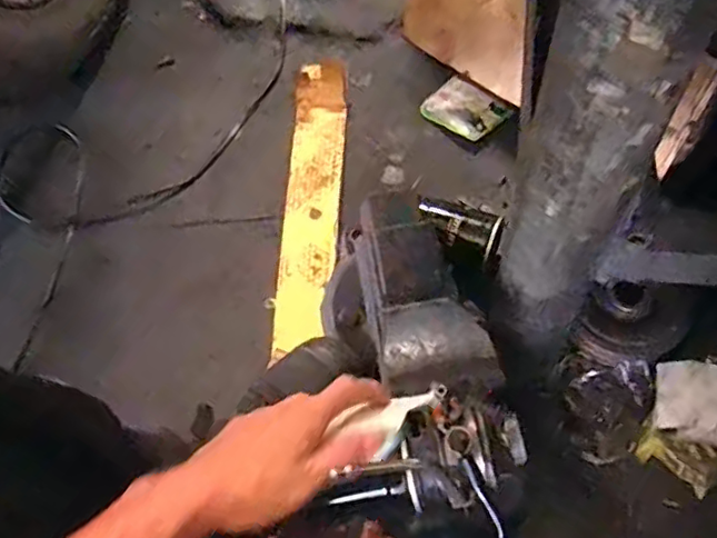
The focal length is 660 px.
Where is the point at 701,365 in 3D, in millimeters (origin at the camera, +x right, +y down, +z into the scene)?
(387, 108, 722)

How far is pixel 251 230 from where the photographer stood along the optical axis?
909 millimetres

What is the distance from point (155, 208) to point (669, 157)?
2.309ft

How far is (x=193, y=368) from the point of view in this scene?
0.827 meters

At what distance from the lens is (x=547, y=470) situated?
29.00 inches

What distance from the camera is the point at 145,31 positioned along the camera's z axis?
113.5 cm

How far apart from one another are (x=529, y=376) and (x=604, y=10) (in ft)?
1.658

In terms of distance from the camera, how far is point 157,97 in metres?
1.081

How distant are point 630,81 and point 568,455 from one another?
49.1 centimetres

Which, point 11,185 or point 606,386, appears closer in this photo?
point 606,386

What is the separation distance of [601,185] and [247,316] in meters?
0.518

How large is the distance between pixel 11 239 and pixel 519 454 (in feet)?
2.552

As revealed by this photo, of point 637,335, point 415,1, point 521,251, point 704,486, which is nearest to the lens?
point 521,251

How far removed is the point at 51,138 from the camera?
1.050 meters

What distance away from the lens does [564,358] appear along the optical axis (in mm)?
773

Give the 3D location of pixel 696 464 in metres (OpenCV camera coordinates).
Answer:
(0.361, 0.208, 0.685)

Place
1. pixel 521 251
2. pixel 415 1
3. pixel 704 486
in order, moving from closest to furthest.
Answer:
1. pixel 521 251
2. pixel 704 486
3. pixel 415 1

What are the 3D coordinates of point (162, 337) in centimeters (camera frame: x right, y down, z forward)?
(-25.0, 8.7, 85.2)

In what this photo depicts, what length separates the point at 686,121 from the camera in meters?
0.786

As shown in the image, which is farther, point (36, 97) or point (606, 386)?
point (36, 97)

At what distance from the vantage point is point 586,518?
70.5 centimetres

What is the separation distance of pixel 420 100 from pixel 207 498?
0.741 metres

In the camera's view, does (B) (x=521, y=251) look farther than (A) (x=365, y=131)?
No
